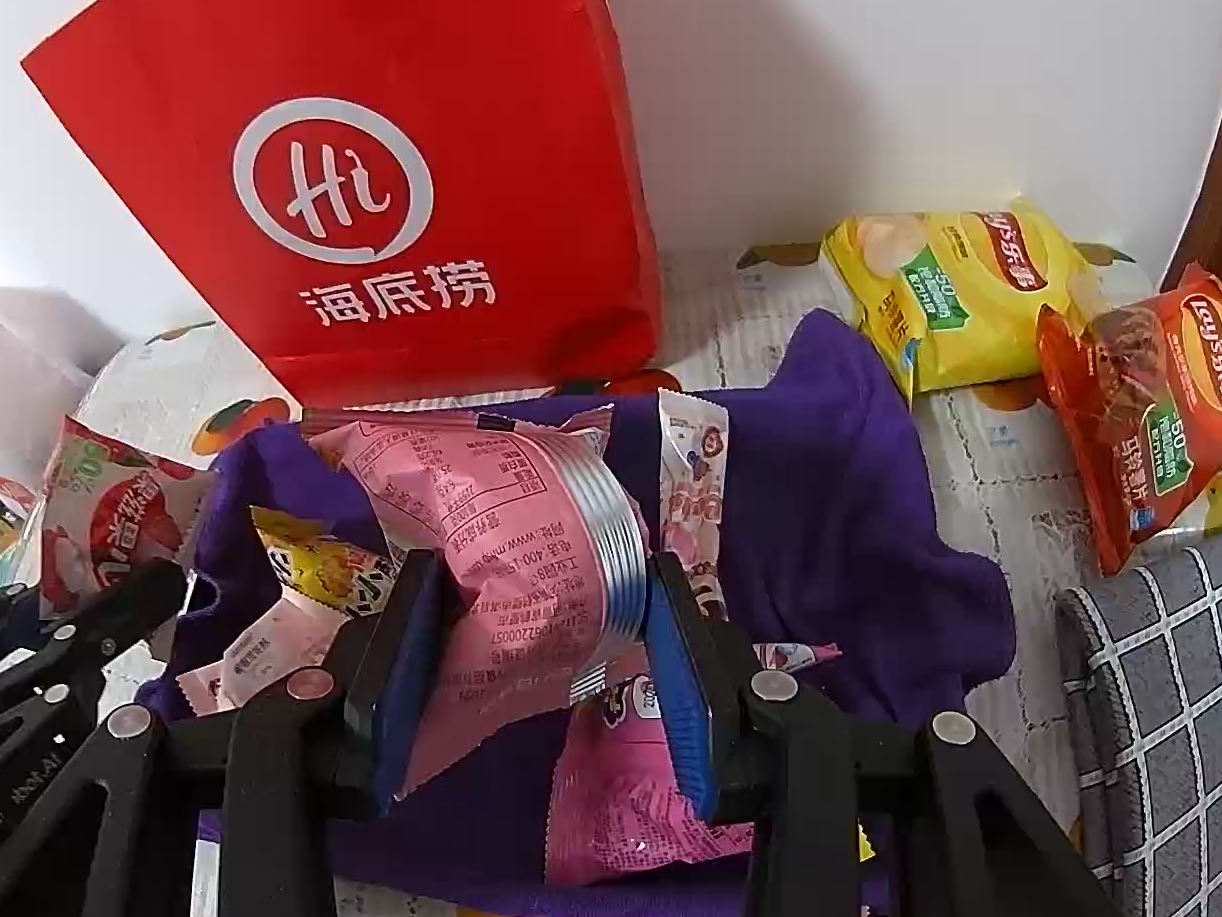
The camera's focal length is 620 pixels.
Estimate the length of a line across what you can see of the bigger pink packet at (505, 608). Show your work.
Real span ~ 6.1 cm
Edges: (455, 420), (534, 714)
Span in the image = sqrt((534 - 455)**2 + (714 - 420)**2) = 304 px
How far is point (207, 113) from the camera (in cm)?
18.8
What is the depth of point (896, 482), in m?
0.216
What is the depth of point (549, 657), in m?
0.103
